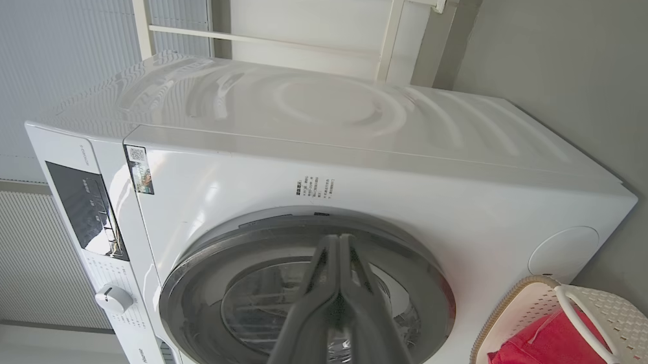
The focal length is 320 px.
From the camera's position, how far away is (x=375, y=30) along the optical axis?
4.095 feet

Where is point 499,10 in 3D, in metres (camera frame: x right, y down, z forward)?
(0.494, -0.484, 0.930)

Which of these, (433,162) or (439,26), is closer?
(433,162)

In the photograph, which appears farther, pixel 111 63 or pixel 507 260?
pixel 111 63

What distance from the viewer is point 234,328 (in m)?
0.577

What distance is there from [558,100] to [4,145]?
1957 mm

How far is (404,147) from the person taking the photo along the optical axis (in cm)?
47.1

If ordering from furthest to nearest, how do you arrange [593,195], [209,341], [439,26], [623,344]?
1. [439,26]
2. [209,341]
3. [593,195]
4. [623,344]

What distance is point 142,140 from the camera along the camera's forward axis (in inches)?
15.75

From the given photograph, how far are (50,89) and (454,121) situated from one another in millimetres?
1486

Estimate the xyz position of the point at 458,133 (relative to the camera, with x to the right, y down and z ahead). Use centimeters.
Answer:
(22.8, -8.2, 54.7)

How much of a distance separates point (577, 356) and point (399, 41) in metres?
1.190

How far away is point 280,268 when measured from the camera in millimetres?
513

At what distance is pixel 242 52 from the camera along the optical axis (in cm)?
127.3

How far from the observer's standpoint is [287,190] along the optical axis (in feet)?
1.387

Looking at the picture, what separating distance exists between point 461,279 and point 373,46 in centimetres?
102.7

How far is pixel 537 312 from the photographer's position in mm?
504

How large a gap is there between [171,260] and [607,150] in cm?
73.7

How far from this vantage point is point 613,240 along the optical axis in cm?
47.9

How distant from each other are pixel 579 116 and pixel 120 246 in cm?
82.9

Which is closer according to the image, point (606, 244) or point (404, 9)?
point (606, 244)

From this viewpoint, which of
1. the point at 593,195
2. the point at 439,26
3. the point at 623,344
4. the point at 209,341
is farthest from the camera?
the point at 439,26

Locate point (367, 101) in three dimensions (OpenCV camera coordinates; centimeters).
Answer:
(8.6, -15.9, 65.5)
